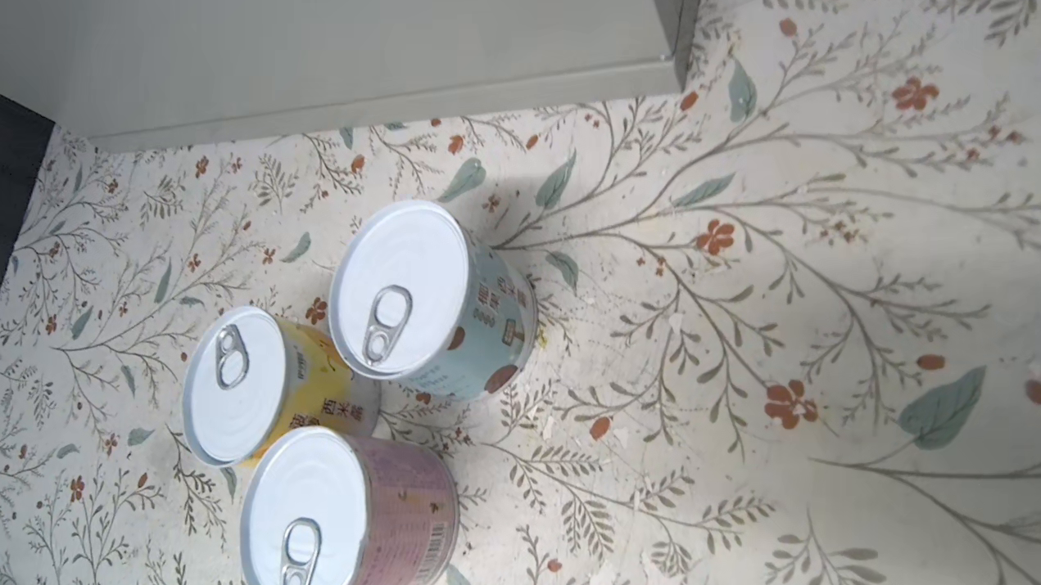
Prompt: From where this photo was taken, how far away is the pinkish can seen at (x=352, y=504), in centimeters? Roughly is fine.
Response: 22cm, roughly.

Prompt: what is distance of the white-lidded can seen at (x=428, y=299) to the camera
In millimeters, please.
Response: Roughly 229mm from the viewpoint.

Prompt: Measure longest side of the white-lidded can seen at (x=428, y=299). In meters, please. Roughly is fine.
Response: Roughly 0.09m at its longest.

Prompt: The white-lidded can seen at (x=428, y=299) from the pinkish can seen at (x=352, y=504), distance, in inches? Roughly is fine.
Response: 3in

